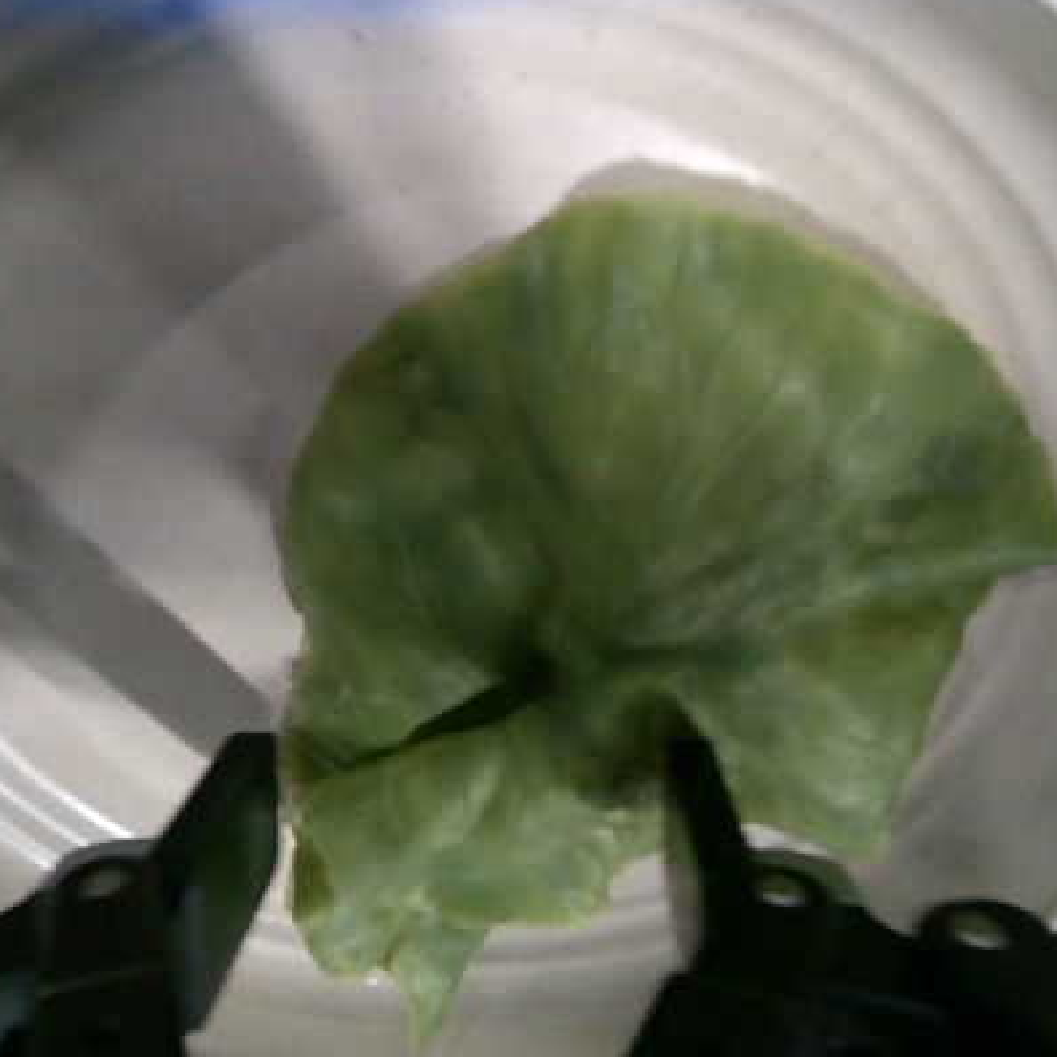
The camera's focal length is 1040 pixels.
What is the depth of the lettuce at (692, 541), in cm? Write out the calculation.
Physical span ≈ 10.4 cm
Edges: (289, 707), (1020, 408)
Span in the image = √((1020 − 289)² + (707 − 408)²) = 790 px
Depth = focal length × physical span ÷ span in the image = 1040 × 10.4 ÷ 790 = 13.7 cm
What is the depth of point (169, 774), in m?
0.159
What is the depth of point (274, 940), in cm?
17.6
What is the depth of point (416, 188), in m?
0.112
